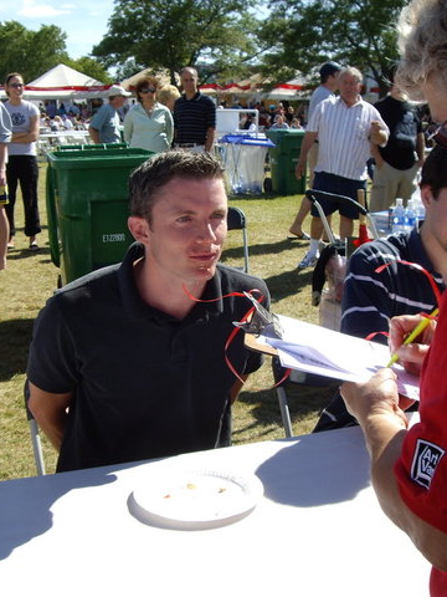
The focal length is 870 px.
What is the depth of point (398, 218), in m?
4.881
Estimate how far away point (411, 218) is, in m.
4.635
